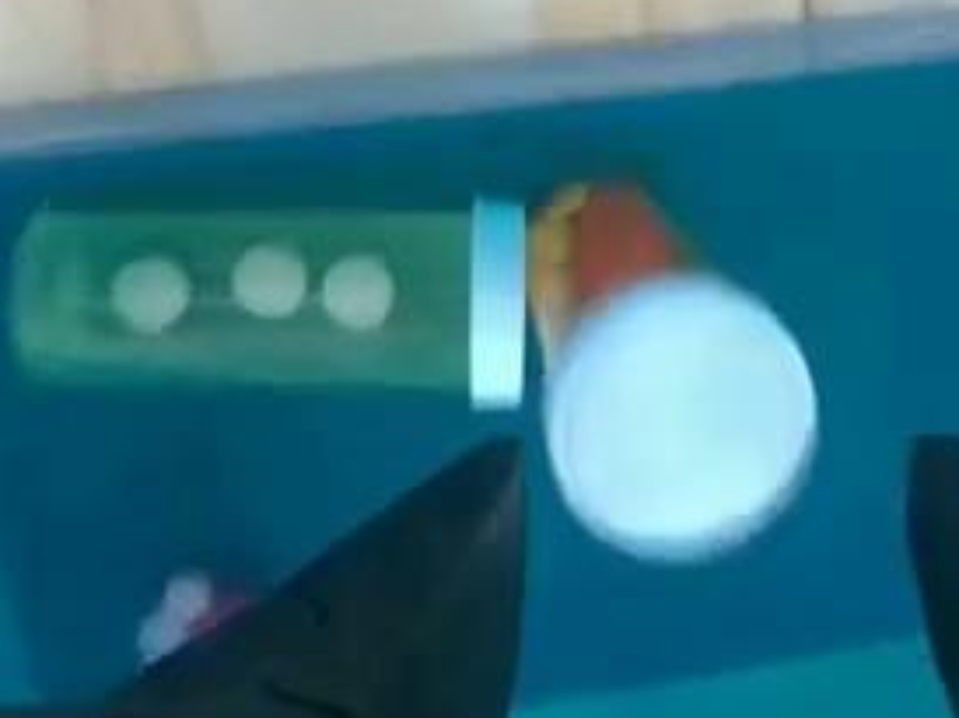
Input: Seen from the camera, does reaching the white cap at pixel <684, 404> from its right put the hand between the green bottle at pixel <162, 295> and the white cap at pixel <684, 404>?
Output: no
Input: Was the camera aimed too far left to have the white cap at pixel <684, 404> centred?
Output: yes
